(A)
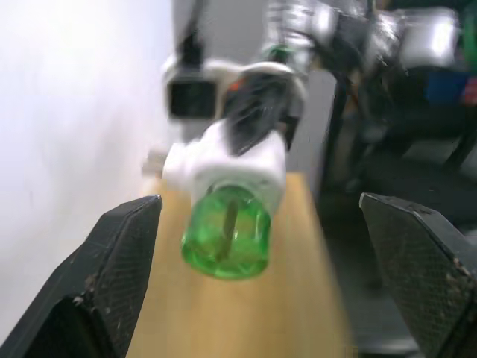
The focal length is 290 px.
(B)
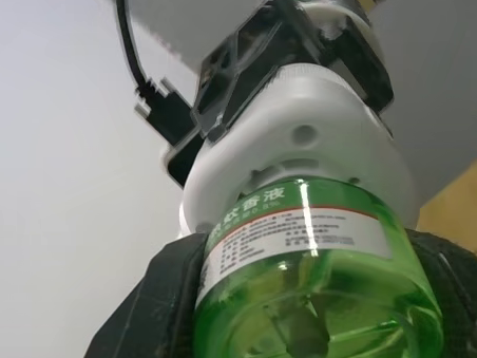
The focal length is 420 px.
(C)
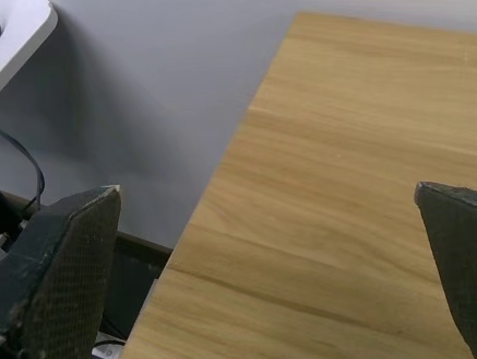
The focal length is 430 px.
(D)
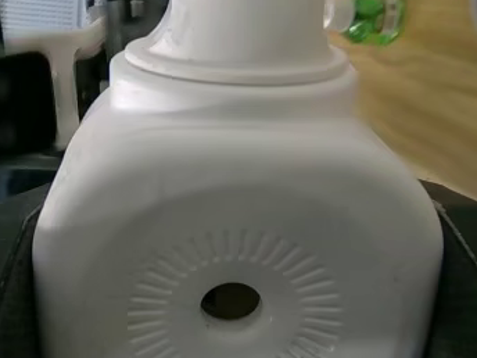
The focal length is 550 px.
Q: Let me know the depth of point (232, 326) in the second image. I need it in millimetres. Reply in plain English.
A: 66 millimeters.
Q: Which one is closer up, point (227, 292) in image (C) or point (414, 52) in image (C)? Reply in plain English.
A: Point (227, 292) in image (C), by the look of it.
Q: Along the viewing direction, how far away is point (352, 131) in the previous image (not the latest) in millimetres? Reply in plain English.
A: I'd say 251 millimeters.
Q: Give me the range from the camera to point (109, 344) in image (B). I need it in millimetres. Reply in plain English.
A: Roughly 62 millimeters.
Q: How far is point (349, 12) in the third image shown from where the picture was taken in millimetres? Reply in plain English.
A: 302 millimeters.
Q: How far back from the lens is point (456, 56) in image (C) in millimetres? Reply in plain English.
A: That's 277 millimeters.
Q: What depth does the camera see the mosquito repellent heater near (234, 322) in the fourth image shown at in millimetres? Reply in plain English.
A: Its depth is about 81 millimeters.
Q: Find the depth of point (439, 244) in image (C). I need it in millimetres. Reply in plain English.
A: 93 millimeters or so.
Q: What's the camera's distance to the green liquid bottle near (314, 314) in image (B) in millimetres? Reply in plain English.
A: 66 millimeters, roughly.
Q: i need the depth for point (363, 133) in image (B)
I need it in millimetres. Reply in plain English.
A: About 94 millimeters from the camera.
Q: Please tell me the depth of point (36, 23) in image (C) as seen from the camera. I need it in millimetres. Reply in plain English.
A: 474 millimeters.
